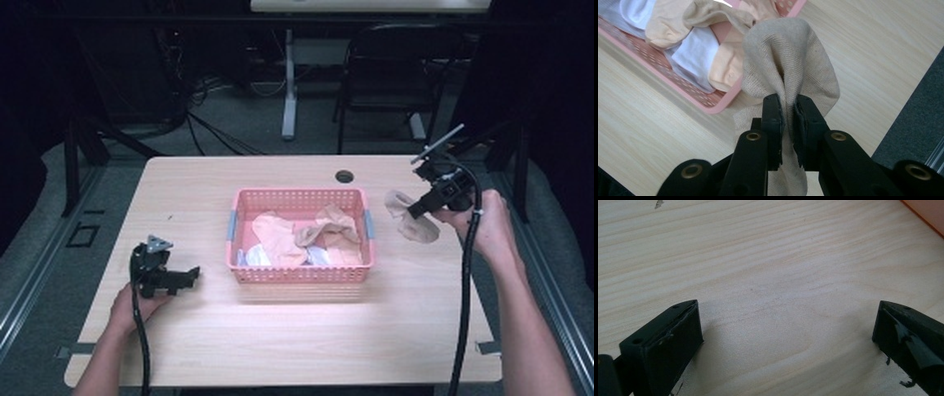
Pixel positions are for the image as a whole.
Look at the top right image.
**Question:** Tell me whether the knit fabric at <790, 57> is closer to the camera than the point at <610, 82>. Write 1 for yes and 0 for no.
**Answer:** 1

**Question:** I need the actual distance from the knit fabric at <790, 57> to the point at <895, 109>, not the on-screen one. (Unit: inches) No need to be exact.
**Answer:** 11 in

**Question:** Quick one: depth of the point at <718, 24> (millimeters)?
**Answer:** 307 mm

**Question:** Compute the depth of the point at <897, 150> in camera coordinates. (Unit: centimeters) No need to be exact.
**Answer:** 95 cm

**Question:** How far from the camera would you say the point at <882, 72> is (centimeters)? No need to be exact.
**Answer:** 30 cm

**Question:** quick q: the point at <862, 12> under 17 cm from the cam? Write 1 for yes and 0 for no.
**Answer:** 0

